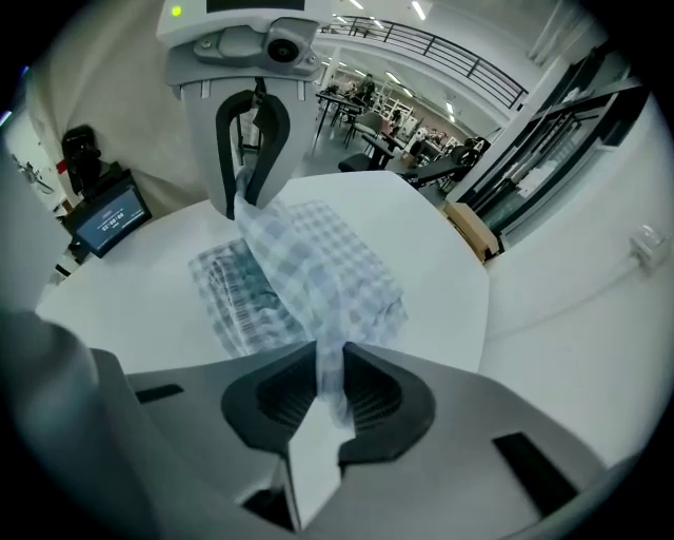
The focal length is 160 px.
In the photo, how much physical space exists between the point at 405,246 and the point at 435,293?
0.122 metres

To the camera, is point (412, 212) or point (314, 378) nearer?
point (314, 378)

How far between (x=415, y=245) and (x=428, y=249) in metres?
0.047

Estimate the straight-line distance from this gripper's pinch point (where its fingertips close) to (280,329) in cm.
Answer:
8.1

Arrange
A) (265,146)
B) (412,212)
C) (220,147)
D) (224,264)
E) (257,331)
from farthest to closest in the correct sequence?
(412,212), (224,264), (257,331), (265,146), (220,147)

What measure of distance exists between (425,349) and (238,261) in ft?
1.048

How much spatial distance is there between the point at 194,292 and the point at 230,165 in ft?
0.503

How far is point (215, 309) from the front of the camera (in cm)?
15.3

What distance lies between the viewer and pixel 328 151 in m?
2.268

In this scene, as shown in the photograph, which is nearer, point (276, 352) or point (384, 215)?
point (276, 352)

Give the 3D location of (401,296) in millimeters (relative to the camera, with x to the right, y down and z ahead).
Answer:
(117, 53, 262)

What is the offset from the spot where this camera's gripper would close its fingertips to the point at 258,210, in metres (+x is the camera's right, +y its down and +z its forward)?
(-0.053, -0.098, 0.009)

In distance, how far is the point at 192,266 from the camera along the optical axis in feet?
0.544

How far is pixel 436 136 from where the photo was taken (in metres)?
3.144

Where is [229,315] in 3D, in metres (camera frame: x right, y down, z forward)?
(-0.119, 0.055, 0.156)

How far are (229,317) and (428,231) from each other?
19.84 inches

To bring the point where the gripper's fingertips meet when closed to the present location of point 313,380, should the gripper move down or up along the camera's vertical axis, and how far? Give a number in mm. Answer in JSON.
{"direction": "down", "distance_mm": 25}

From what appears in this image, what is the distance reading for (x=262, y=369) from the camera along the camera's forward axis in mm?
64

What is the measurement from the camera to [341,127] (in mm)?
3313

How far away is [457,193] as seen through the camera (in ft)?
9.413

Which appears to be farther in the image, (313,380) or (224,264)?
(224,264)

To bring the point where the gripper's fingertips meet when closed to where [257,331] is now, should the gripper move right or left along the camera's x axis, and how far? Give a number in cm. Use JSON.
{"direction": "left", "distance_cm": 7.7}

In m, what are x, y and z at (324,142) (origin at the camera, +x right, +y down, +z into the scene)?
(-0.174, -2.221, 2.429)

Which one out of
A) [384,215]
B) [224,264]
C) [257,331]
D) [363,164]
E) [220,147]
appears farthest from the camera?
[363,164]

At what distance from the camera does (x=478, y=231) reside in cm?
53.6

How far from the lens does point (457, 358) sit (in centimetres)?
24.3

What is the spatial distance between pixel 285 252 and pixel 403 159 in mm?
4632
